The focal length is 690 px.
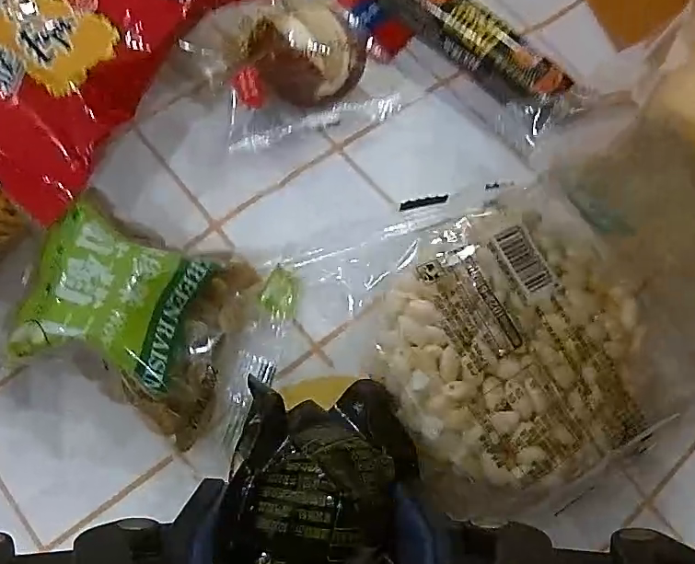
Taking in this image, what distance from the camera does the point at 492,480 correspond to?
0.149 meters

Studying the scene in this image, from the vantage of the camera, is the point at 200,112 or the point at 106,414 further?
the point at 200,112

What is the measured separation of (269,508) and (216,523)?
0.046ft

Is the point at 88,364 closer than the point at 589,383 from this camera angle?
No

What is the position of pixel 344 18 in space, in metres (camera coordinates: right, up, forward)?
(0.000, 0.089, 0.221)

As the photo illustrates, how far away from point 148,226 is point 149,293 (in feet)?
0.153

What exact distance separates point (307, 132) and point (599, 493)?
0.147 m

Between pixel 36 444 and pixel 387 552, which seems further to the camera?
pixel 36 444

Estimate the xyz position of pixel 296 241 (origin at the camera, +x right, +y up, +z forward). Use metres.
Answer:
(-0.015, 0.012, 0.210)

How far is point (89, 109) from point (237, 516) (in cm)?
11.7

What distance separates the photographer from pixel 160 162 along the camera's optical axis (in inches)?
8.55

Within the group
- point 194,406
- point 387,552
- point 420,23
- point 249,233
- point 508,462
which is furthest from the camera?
point 420,23

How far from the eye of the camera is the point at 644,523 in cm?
18.5

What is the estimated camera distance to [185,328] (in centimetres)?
17.5

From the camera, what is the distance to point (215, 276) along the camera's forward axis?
0.609 feet

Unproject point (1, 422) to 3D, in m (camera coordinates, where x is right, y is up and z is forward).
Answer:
(-0.102, -0.040, 0.182)

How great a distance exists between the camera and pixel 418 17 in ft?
0.754

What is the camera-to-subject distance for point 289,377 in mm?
193

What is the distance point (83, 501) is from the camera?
0.577ft

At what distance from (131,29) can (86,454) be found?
0.122 meters

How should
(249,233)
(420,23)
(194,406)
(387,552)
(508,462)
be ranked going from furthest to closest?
(420,23), (249,233), (194,406), (508,462), (387,552)

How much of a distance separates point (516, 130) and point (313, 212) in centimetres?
7.9

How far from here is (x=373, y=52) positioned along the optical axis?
239mm
